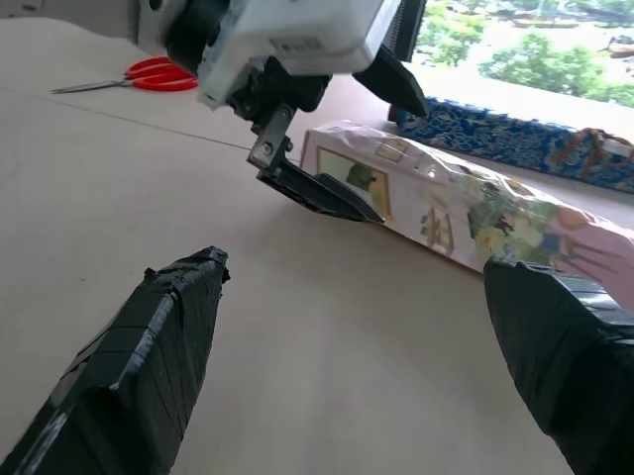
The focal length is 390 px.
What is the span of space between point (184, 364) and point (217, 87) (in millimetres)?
133

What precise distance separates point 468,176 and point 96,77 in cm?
43.9

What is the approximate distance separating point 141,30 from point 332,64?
100 mm

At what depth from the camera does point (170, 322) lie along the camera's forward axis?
0.07 m

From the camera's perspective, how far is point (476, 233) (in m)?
0.25

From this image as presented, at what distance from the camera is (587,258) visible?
8.62 inches

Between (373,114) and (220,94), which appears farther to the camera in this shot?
(373,114)

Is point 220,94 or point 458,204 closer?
point 220,94

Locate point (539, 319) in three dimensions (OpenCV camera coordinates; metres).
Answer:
(0.045, 0.016, 0.076)

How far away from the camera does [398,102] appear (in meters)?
0.23

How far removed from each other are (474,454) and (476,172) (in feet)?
0.55

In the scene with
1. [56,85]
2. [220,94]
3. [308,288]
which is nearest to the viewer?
[220,94]

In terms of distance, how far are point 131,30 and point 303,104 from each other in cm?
9.0

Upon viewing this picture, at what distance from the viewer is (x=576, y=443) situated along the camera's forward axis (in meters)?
0.07

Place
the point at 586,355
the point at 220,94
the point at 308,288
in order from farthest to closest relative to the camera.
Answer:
the point at 308,288
the point at 220,94
the point at 586,355

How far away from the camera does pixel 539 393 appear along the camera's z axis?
2.93 inches

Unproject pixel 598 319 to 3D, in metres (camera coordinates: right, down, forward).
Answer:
(0.047, 0.013, 0.063)

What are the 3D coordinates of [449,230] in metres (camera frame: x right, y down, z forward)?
(0.092, -0.006, 0.262)

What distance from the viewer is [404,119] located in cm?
40.6

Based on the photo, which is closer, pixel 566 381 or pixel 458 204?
pixel 566 381

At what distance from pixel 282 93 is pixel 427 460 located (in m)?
0.18

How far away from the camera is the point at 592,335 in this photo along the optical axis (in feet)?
0.21

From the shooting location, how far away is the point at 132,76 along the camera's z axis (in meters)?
0.46
